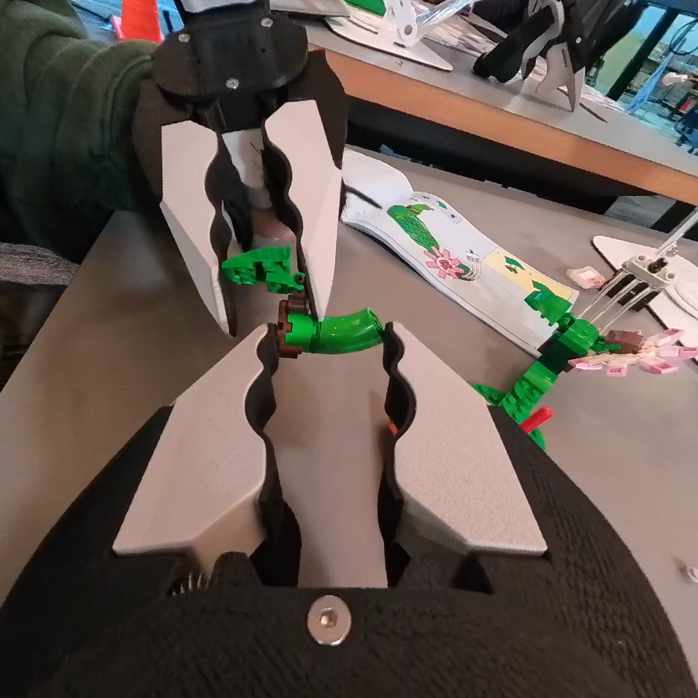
the bright green curved stem near (340, 336) depth value: 145 mm.
closer to camera (pixel (335, 377) vs pixel (446, 58)): Pixel (335, 377).
pixel (71, 222) depth estimate: 270 mm.
camera-to-pixel (212, 79) distance: 169 mm.
pixel (503, 70) range from camera: 529 mm.
distance camera to pixel (61, 336): 178 mm.
pixel (326, 456) depth from viewpoint: 180 mm.
